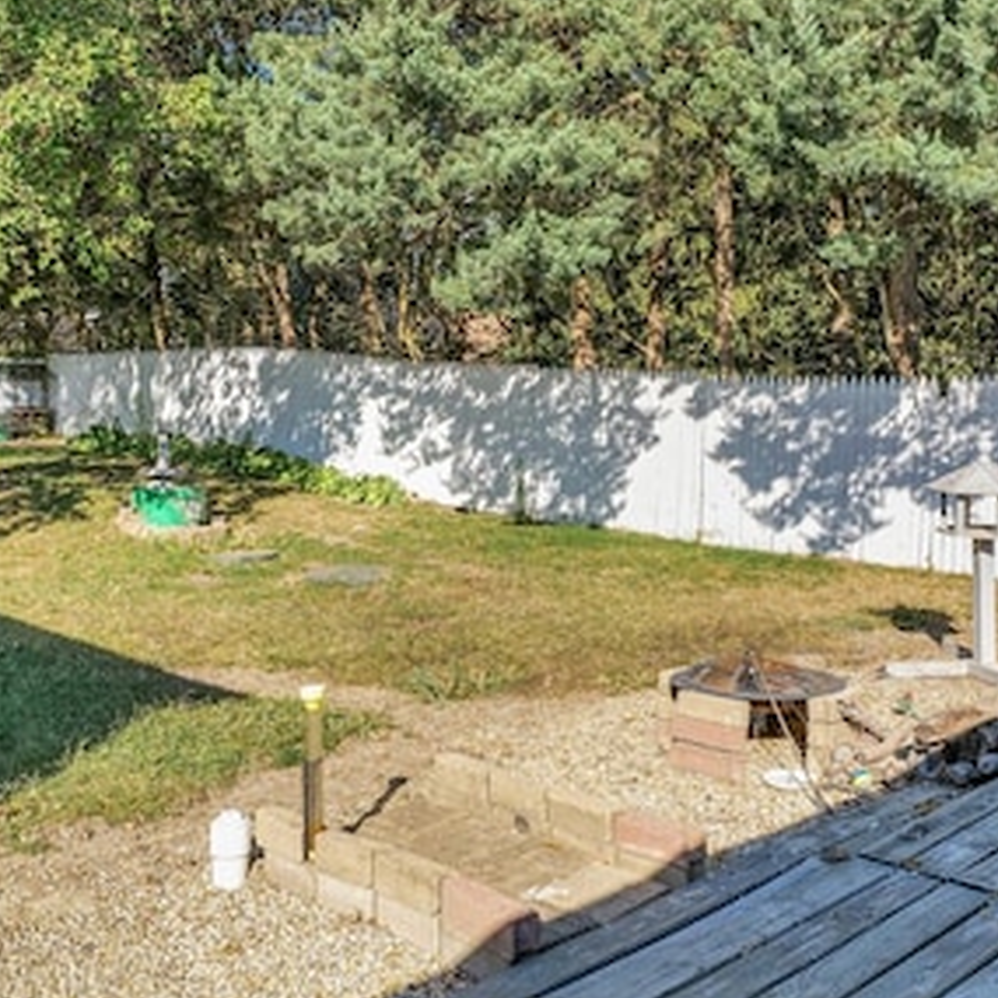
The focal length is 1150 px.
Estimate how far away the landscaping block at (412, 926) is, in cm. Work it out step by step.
Endpoints: (376, 903), (439, 942)
True size ≈ 25.1 cm
Size in pixels = √((439 − 376)² + (942 − 903)²) = 74 px
Distance = focal length × true size ÷ size in pixels = 1150 × 25.1 ÷ 74 = 390.1 cm
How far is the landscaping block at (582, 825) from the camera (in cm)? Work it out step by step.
Endpoints: (546, 806), (610, 839)
True size ≈ 27.4 cm
Size in pixels = √((610 − 546)² + (839 − 806)²) = 72 px
Distance = focal length × true size ÷ size in pixels = 1150 × 27.4 ÷ 72 = 437.6 cm
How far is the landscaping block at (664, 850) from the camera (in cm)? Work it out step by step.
Endpoints: (611, 832), (707, 858)
True size ≈ 35.5 cm
Size in pixels = √((707 − 611)² + (858 − 832)²) = 99 px
Distance = focal length × true size ÷ size in pixels = 1150 × 35.5 ÷ 99 = 412.4 cm
